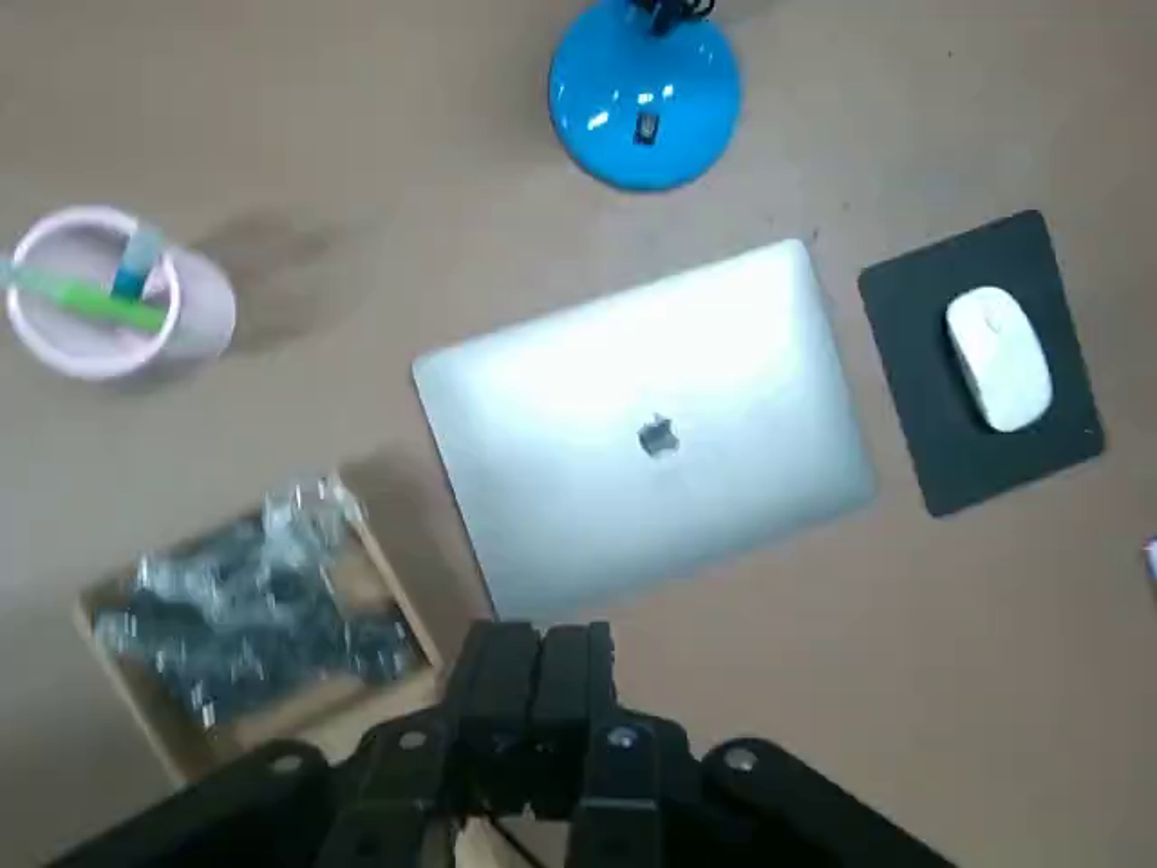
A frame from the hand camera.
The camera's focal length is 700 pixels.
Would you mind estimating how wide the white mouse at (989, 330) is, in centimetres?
The real width of the white mouse at (989, 330) is roughly 6.2 centimetres.

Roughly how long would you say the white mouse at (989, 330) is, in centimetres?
The span of the white mouse at (989, 330) along its longest direction is 11.3 centimetres.

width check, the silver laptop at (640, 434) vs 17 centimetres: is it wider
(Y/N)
Y

